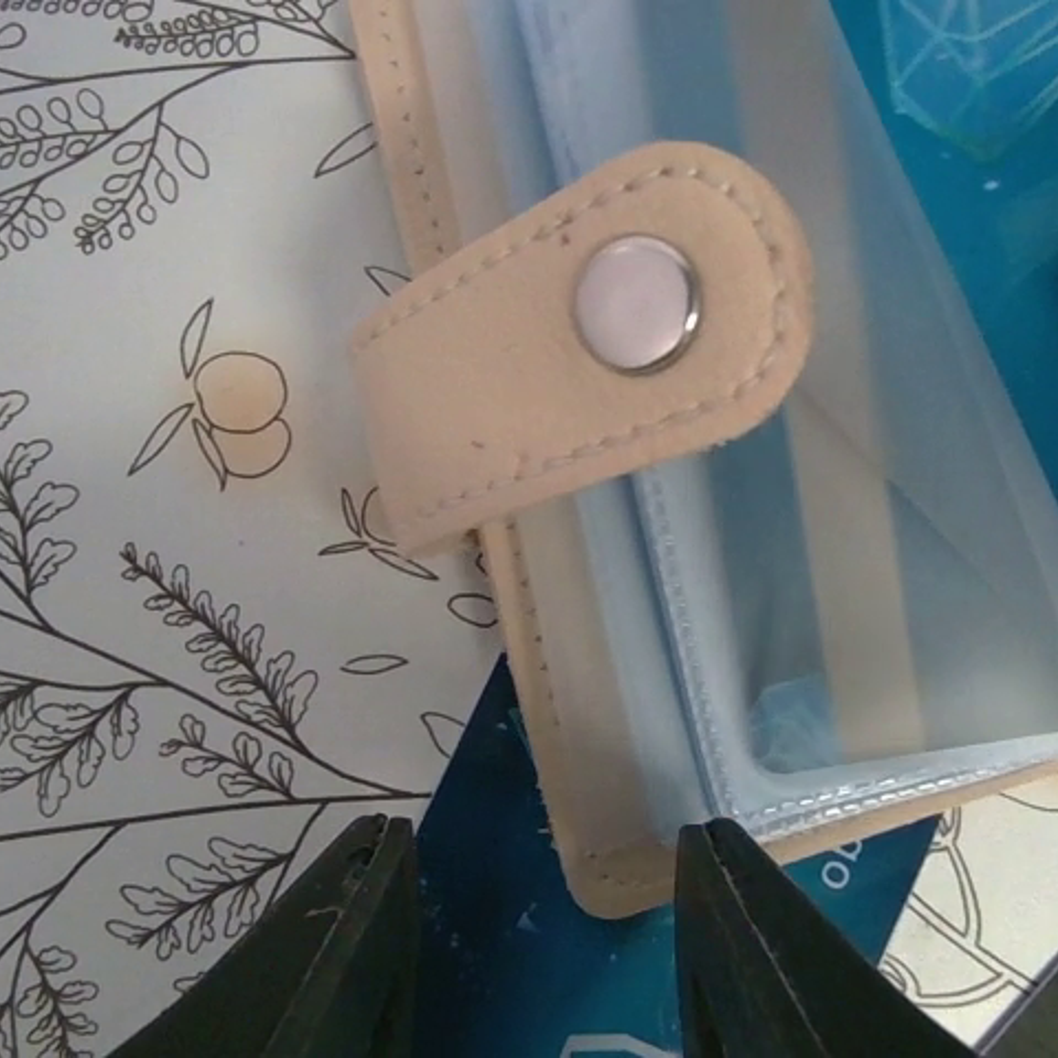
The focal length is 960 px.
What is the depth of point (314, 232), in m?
0.10
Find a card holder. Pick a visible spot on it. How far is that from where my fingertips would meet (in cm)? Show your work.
Where the fingertips would meet: pixel (551, 871), depth ≈ 9.5 cm
Card holder: pixel (812, 640), depth ≈ 9.6 cm
Forward = object depth - fingertip depth = 9.6 - 9.5 = 0.1 cm
Right of the fingertips ≈ 2.6 cm
Down from the fingertips ≈ -2.3 cm
Total distance = sqrt(forward^2 + right^2 + down^2) = sqrt(0.1^2 + 2.6^2 + (-2.3)^2) = 3.5 cm
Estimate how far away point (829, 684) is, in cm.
9.7
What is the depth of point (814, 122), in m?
0.10
